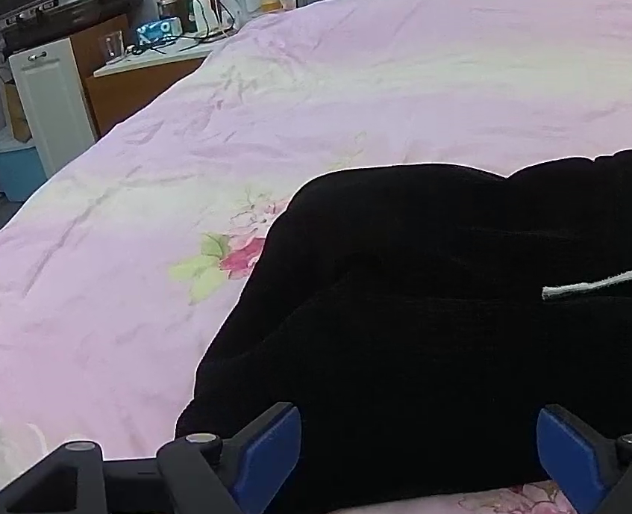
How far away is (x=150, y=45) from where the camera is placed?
174.6cm

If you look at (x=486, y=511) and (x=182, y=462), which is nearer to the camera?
(x=182, y=462)

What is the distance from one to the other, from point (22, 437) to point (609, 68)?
85.9 centimetres

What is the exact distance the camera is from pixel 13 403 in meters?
0.35

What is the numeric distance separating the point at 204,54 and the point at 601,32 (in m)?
1.10

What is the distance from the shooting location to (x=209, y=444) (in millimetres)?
101

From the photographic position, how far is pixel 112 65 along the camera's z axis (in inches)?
65.88

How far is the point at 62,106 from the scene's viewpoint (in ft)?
5.91

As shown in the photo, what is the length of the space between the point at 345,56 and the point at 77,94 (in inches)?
49.11

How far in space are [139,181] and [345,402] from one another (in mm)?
471

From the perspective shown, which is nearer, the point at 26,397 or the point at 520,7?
the point at 26,397

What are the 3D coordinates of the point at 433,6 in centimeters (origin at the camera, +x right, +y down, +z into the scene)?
(21.7, -50.6, 99.9)

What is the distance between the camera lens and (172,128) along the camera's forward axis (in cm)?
78.2

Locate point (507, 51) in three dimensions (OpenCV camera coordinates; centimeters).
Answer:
(30.1, -34.3, 81.3)

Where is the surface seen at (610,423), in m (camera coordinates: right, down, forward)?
(0.140, 0.081, 0.226)

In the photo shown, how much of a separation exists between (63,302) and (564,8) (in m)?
0.96

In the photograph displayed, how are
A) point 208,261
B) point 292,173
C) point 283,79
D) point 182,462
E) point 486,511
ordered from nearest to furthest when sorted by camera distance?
1. point 182,462
2. point 486,511
3. point 208,261
4. point 292,173
5. point 283,79

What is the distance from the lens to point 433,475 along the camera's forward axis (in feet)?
0.81

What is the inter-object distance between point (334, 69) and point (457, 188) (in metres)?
0.62

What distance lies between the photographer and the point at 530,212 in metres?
0.32

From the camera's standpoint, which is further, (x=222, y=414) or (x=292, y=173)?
(x=292, y=173)

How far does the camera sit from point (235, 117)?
78.7cm

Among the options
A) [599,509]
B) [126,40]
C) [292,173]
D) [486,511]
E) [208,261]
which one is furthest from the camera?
[126,40]
